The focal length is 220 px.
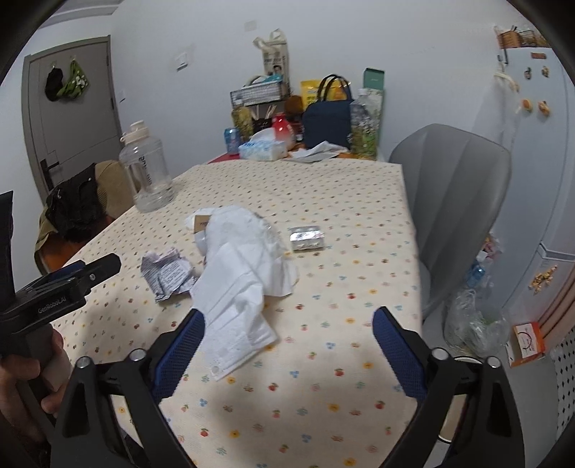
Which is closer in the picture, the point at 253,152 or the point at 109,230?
the point at 109,230

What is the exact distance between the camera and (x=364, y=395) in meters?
0.142

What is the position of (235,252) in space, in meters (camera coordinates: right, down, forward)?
(-0.049, 0.005, 0.203)

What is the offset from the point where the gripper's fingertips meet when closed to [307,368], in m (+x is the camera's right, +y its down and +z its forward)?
(0.016, 0.068, 0.040)

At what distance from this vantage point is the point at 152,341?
194 millimetres

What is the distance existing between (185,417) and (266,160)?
0.671 m

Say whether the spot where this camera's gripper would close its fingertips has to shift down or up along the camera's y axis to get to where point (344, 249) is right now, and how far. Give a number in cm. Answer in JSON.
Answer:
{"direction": "up", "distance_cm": 3.4}

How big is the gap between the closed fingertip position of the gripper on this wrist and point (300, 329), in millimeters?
85

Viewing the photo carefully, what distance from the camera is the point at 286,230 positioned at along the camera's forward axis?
339 millimetres

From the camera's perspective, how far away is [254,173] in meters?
0.579

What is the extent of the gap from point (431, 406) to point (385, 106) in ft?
3.679

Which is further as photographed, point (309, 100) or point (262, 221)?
point (309, 100)

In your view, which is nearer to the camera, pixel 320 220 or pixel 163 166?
pixel 320 220

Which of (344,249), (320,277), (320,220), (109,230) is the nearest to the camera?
(320,277)

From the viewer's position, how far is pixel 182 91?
100.2 cm

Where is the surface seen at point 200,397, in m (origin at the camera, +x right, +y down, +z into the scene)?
(-0.075, 0.131, 0.149)

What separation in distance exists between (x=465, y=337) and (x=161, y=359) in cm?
112.1

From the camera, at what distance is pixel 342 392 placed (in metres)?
0.148

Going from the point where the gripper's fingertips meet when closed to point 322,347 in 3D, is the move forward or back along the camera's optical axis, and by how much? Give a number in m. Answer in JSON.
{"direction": "forward", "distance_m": 0.055}

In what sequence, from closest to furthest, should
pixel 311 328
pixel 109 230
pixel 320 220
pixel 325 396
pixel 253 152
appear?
pixel 325 396
pixel 311 328
pixel 320 220
pixel 109 230
pixel 253 152

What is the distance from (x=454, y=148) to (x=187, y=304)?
799mm

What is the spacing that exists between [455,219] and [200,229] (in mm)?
647

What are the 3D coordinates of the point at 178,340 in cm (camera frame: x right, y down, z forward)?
(-4.6, 4.0, 8.0)

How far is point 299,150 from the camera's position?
2.418 ft

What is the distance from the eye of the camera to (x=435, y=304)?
0.516m

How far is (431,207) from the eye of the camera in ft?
2.017

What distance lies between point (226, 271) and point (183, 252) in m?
0.166
